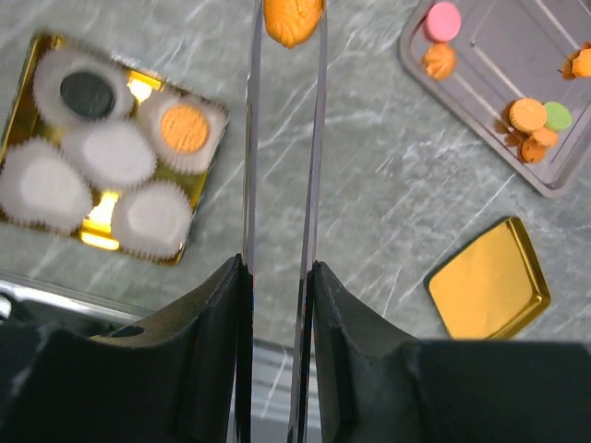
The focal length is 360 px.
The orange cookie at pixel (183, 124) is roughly 47 millimeters across.
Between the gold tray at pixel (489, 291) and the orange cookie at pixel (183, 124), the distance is 484 millimeters.
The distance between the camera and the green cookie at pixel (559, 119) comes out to 489 millimeters.
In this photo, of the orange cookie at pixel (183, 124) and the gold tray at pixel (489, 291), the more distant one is the gold tray.
